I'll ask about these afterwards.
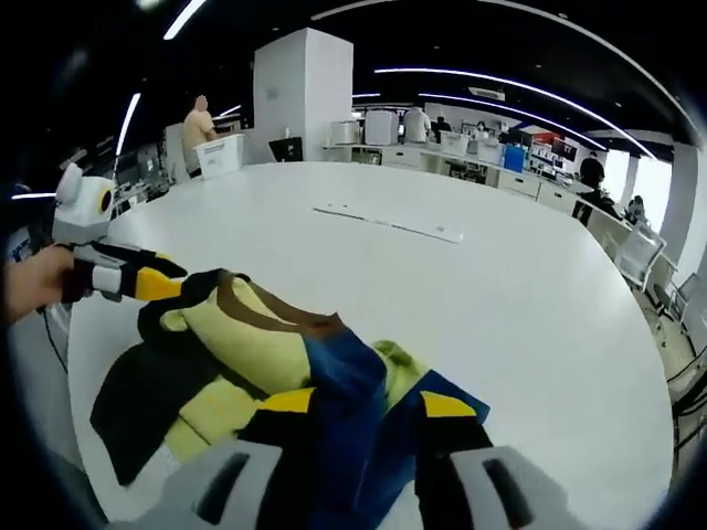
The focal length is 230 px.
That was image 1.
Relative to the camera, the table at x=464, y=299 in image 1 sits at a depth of 23.5 centimetres.
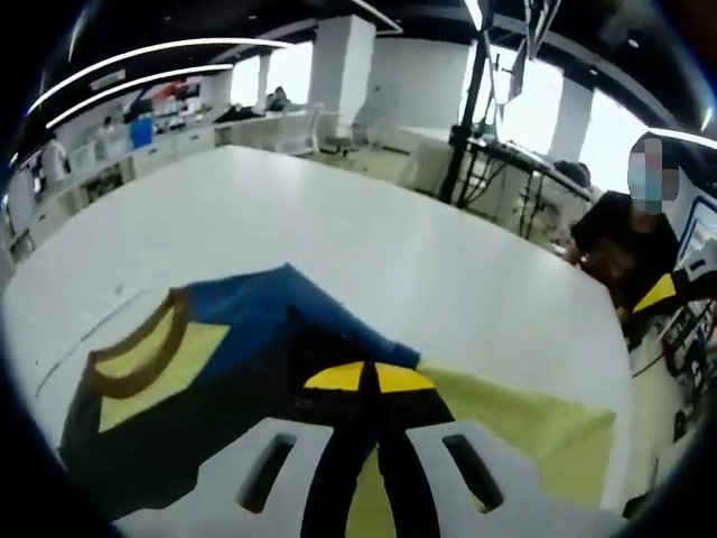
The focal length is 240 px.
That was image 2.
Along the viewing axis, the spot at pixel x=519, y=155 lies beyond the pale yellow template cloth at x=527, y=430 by 24.9 centimetres.
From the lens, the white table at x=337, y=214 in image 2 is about 32.5 centimetres away.
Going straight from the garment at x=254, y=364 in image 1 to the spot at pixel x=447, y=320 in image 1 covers 17.2 centimetres.
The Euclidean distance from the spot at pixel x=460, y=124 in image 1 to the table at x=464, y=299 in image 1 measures 664.6 centimetres.
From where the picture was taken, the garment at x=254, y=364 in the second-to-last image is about 13.6 centimetres away.
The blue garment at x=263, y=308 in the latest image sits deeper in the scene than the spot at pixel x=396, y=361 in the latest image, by 2.8 centimetres.
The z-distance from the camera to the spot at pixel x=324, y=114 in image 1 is 230.6 centimetres.
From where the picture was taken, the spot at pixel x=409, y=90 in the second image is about 355.2 centimetres away.
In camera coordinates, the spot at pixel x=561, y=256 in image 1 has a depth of 33.1 centimetres.
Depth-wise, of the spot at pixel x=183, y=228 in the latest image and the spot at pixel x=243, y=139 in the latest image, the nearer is the spot at pixel x=183, y=228 in the latest image.
